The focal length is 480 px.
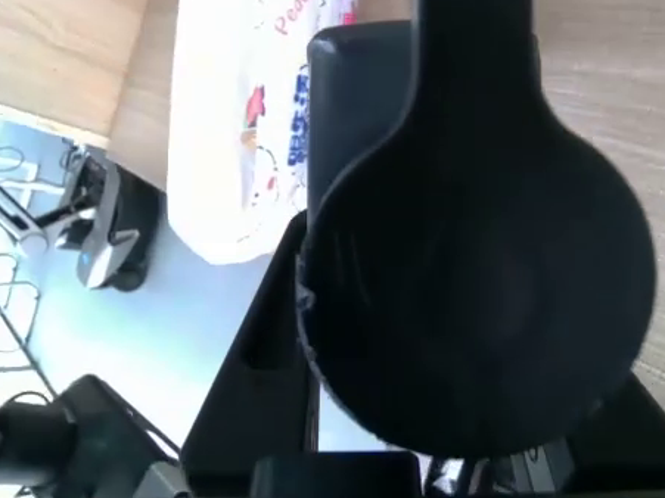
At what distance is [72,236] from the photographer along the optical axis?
87.58 inches

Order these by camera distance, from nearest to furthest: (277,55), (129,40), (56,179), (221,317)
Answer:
1. (277,55)
2. (129,40)
3. (221,317)
4. (56,179)

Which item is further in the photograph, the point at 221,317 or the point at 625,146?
the point at 221,317

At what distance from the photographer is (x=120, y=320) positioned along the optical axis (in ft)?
7.709

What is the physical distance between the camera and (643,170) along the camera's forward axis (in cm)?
33.3

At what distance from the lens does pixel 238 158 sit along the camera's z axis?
1.898 ft

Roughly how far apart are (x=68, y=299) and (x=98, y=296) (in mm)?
351

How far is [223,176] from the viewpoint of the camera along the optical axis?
56.7cm

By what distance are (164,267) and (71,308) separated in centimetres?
94.1

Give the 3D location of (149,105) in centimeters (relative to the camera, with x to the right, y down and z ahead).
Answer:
(-30.2, -23.9, 81.7)

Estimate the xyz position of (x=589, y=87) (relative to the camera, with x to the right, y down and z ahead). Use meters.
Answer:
(0.200, -0.126, 0.365)

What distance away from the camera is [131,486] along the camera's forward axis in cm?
48.3

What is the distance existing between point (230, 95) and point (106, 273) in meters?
1.720

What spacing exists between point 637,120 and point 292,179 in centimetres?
30.5

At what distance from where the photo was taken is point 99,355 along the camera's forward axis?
243.6 cm

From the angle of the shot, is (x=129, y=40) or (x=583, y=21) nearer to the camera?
(x=583, y=21)

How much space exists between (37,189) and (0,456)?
2863mm

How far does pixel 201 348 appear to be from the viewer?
1.915 m

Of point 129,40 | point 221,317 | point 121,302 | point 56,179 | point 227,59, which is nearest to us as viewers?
point 227,59

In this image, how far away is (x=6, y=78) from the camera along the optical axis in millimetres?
778

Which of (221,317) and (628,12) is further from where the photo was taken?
(221,317)

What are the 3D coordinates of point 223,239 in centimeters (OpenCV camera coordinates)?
(-12.1, -1.1, 54.8)

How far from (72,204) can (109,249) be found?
1.084ft
